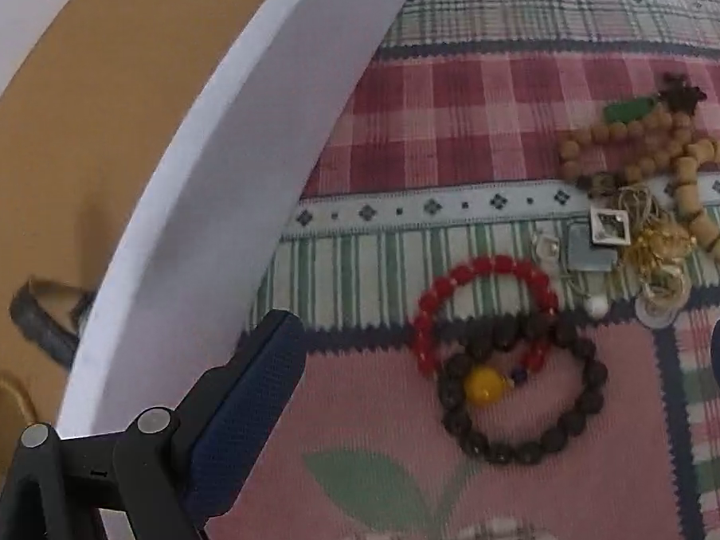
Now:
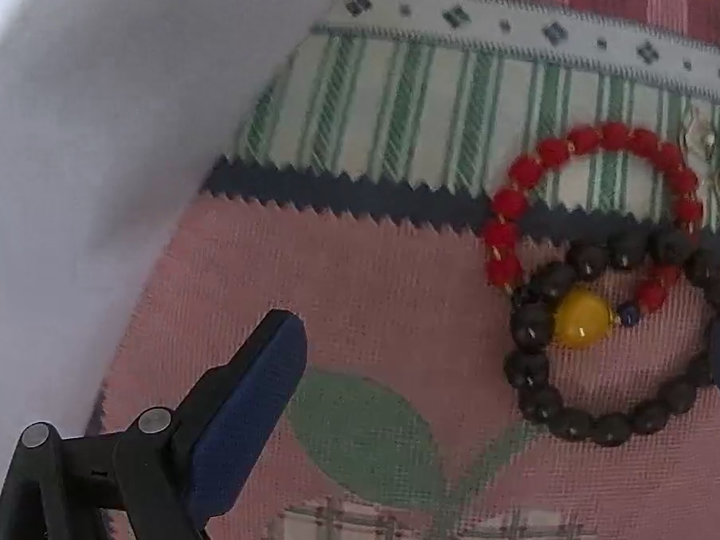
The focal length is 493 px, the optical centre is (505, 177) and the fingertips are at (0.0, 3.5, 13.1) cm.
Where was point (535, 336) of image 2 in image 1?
[454, 400]
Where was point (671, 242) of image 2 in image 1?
[533, 325]
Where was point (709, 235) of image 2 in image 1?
[568, 312]
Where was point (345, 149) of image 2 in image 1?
[318, 312]
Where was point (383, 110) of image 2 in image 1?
[335, 283]
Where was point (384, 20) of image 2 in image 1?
[323, 225]
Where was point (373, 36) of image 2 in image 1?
[318, 237]
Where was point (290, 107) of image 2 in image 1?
[278, 292]
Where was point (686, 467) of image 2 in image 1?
[599, 471]
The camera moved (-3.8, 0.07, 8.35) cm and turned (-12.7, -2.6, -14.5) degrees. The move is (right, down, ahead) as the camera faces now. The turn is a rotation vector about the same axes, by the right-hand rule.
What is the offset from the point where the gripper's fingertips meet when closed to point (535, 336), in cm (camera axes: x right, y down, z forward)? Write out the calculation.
Same point in image 1: (454, 400)
Lens distortion: too large to triangulate
Estimated depth ~ 12.5 cm
Right of the camera ~ 0.8 cm
Down from the camera ~ 4.2 cm
Offset = (right, down, depth) - fingertips = (0.8, 4.2, 12.5) - (0.0, 3.5, 13.1) = (0.8, 0.7, -0.6) cm
Between the fingers? yes
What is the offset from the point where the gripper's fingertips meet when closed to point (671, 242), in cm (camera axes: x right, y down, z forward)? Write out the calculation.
Same point in image 1: (533, 325)
Lens distortion: small
Corrected for the turn = (533, 325) rotated by (12.7, 2.6, 14.5) degrees = (531, 218)
Disparity in x = 531 - 671 = -140 px
Pixels from centre = 531 - 505 = 26 px
Depth = (focal length * move right - pixels from centre * move ahead) / disparity = (493 * (-3.8) - 26 * 8.35) / (-140) = (-1873.4 - 217.1) / (-140) = -2090.5 / (-140) = 14.9 cm
Right of the camera ~ 5.2 cm
Down from the camera ~ 2.1 cm
Offset = (right, down, depth) - fingertips = (5.2, 2.1, 14.9) - (0.0, 3.5, 13.1) = (5.2, -1.4, 1.8) cm
Between the fingers? no
